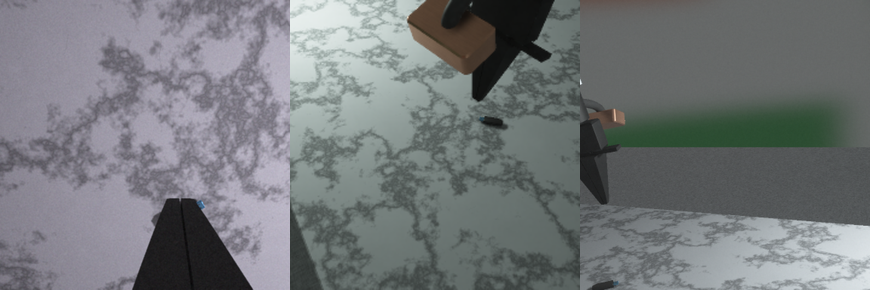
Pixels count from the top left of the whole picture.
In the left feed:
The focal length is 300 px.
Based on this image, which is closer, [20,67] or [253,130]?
[20,67]

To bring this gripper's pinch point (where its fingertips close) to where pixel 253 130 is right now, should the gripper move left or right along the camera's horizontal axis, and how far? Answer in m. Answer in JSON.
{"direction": "right", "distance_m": 0.070}

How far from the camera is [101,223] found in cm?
24.9

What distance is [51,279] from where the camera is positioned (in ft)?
0.864

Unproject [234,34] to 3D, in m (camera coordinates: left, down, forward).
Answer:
(-0.062, -0.077, 0.206)

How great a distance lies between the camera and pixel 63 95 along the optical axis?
212 millimetres

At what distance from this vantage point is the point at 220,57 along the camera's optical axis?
0.210 m

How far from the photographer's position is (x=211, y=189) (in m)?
0.246

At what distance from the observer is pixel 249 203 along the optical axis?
25.3 cm

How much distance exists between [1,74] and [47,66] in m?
0.031

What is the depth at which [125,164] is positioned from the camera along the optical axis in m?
0.232

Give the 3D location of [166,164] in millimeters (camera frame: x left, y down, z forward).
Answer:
(-17, 15, 235)

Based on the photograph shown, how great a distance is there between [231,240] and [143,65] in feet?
0.562

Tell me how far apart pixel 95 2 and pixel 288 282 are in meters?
0.300

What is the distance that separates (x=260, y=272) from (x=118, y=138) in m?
0.190

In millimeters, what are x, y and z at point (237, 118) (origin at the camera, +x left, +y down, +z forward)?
(-71, -21, 226)

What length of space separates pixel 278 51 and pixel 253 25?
0.027m

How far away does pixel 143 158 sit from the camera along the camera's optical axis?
0.761 ft

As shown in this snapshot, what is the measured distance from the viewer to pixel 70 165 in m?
0.229

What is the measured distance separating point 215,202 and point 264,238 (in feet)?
0.206

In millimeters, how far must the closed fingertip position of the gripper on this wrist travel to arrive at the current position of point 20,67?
146
